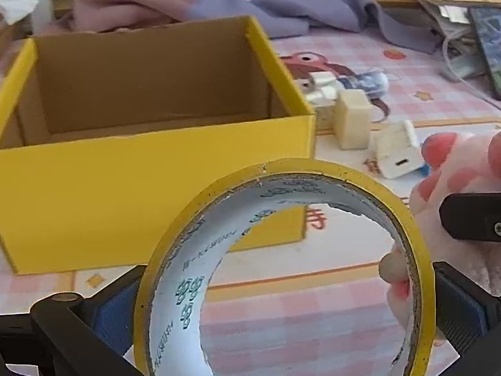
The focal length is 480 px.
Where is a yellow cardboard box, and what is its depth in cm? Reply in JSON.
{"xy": [94, 197], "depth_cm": 30.1}
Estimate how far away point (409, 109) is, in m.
0.585
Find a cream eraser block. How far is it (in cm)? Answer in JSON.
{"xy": [354, 107], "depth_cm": 47.4}
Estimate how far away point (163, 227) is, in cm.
33.4
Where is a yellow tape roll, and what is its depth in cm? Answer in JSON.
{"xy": [226, 211], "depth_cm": 13.0}
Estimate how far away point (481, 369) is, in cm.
6.8
